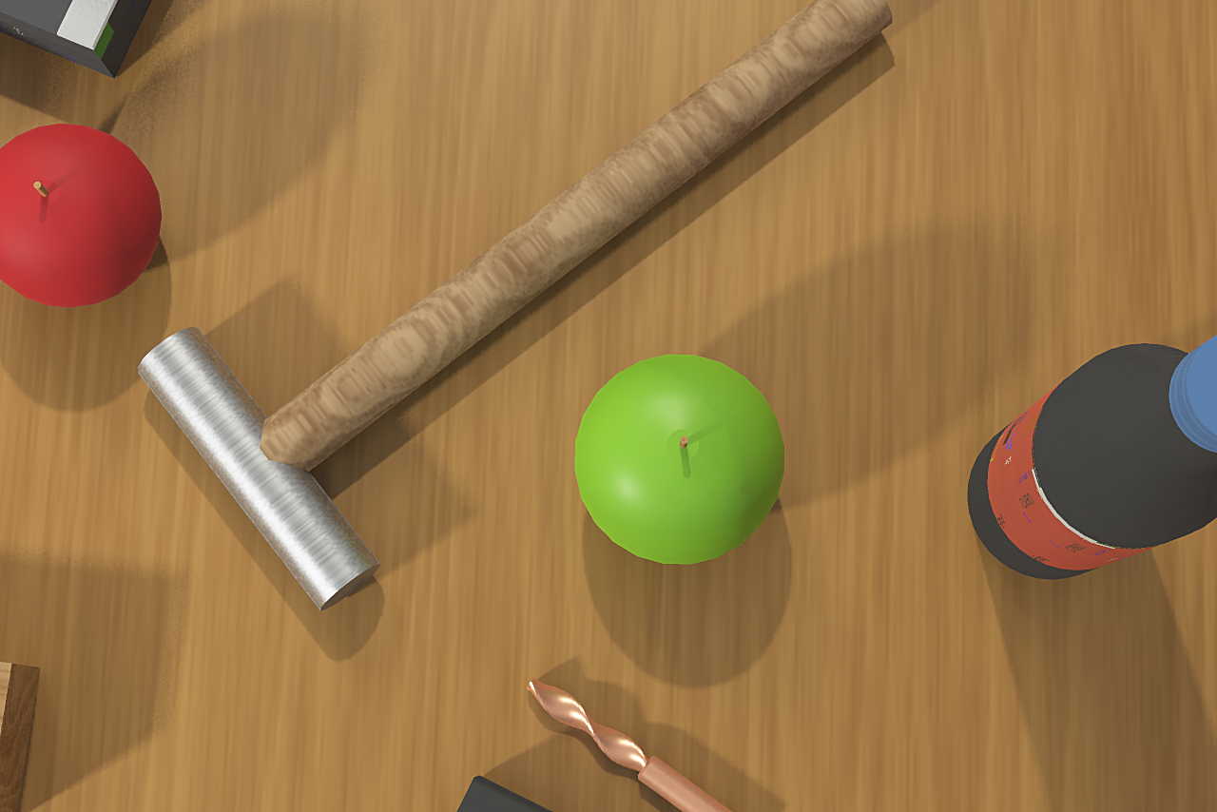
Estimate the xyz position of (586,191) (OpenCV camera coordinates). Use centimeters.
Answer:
(-0.8, -7.8, 73.9)

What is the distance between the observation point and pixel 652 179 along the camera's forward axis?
0.741m

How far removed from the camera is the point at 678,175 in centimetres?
74.5

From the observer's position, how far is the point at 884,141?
0.768 m

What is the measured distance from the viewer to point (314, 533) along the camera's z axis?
28.18 inches

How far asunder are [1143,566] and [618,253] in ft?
0.736

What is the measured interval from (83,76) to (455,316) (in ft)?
0.579

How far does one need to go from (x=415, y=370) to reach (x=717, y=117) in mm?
144

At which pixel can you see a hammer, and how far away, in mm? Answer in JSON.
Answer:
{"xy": [471, 304], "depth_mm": 731}

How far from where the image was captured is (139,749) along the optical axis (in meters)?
0.729

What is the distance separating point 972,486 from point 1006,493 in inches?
2.33

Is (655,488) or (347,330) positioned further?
(347,330)

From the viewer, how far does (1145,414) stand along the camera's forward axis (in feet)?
1.827

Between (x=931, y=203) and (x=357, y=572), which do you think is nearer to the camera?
(x=357, y=572)

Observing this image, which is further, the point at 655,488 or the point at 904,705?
the point at 904,705

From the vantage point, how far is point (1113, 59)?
0.774m

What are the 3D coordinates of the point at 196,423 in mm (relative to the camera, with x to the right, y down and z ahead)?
(-147, 6, 724)

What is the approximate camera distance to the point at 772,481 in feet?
2.283
